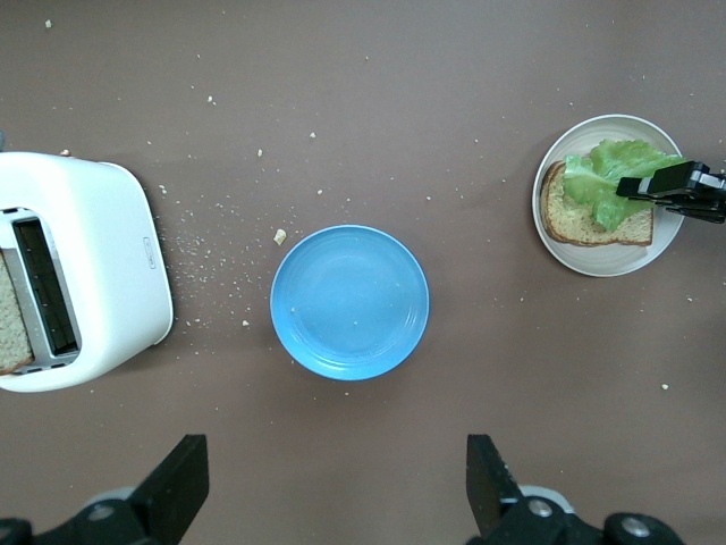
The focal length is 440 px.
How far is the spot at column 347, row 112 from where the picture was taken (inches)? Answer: About 21.2 in from the camera.
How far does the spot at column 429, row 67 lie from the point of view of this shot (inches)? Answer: I'd estimate 21.0 in.
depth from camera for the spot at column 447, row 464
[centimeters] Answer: Depth: 60.9 cm.
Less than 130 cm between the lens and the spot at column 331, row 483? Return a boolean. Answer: true
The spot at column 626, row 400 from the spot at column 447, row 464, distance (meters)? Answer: Somewhere around 0.264 m.
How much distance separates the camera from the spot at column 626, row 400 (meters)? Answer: 0.603 m from the camera.
